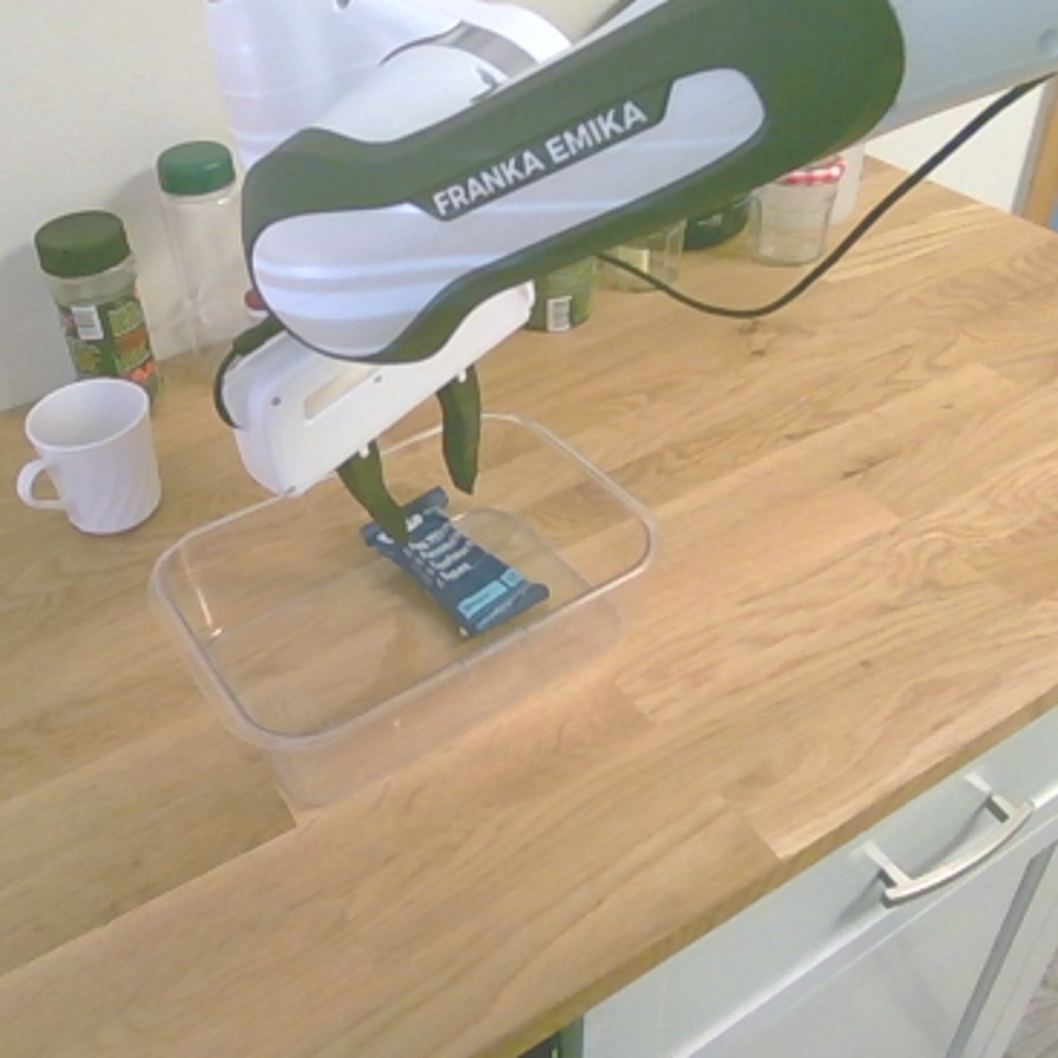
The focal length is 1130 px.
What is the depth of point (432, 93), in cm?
43.2
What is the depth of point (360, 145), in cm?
40.4
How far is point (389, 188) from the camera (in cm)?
38.5
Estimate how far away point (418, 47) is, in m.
0.465
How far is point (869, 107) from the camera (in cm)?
30.9
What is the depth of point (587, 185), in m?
0.351
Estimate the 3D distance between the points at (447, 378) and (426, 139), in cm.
27.7
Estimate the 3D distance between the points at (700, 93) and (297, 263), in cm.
16.0
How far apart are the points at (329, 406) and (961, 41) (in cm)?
36.2
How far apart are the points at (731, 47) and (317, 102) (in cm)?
22.8
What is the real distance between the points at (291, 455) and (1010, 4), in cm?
39.0
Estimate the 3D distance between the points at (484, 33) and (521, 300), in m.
0.221
